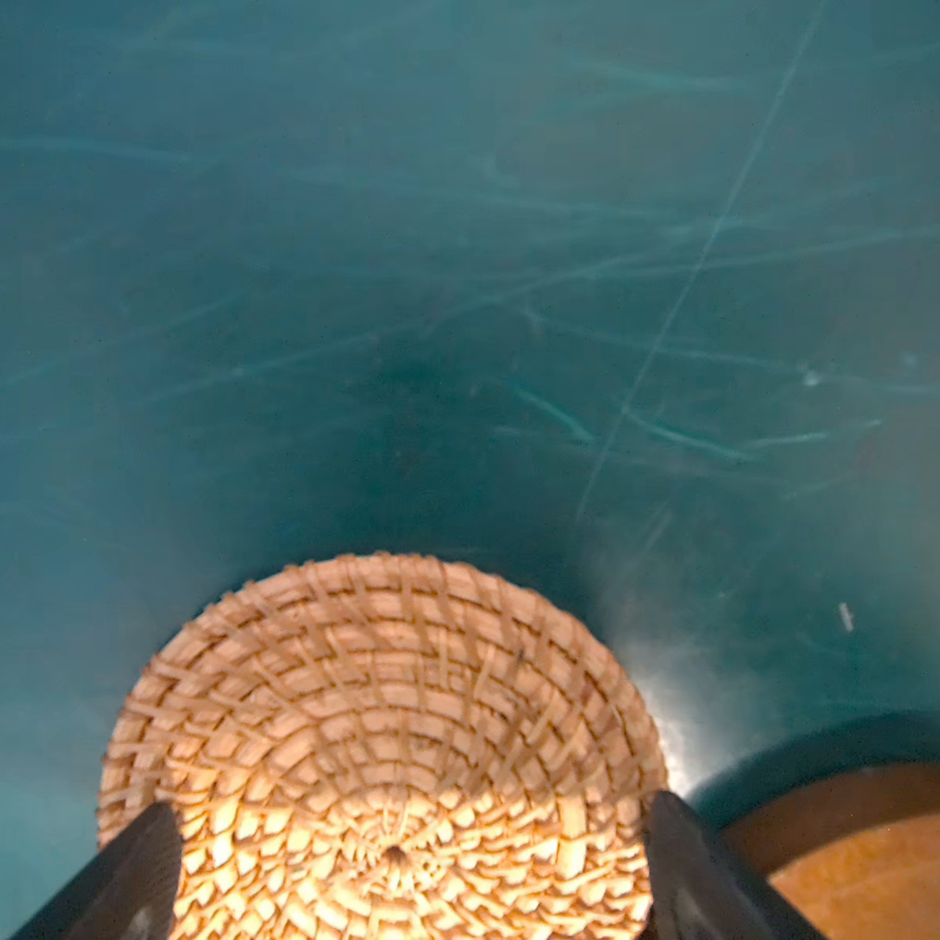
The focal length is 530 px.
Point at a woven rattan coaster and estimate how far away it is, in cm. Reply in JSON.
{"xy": [396, 742], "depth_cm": 8.8}
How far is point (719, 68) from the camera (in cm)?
7.1
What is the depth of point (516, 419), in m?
0.08
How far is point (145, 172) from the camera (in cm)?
7.6
